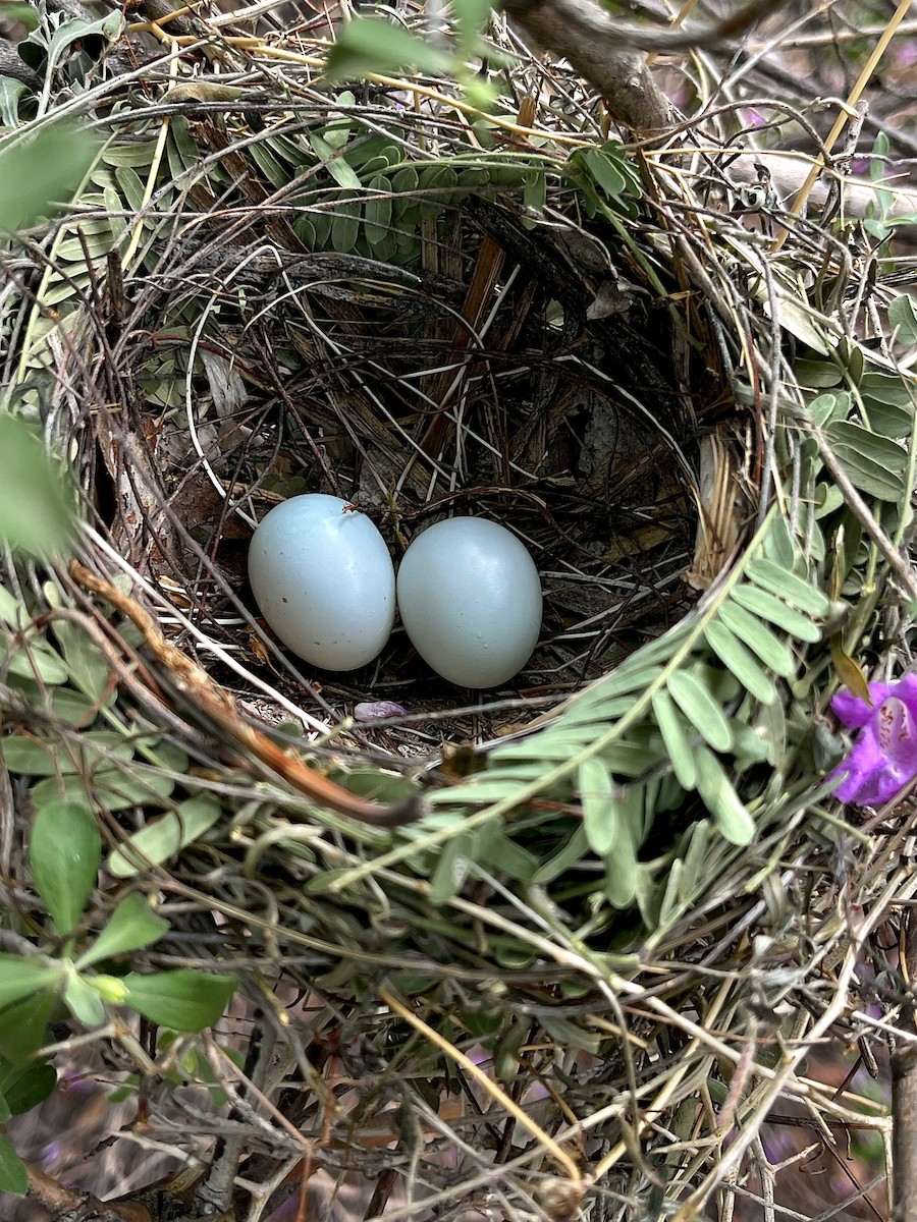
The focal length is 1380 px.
Planning a pinch grasp on the speckled egg at x=323, y=580: how wide is it? Tell me briefly.
About 23 mm across.

How broad is the green leaf at x=108, y=788? Tell me briefly.
Around 5 mm, I'd say.

In the real world, how long is the green leaf at x=108, y=788? Tell me briefly.
Estimated 16 mm.

Report the depth value at the speckled egg at x=323, y=580. Tell me briefly.
Approximately 224 mm.

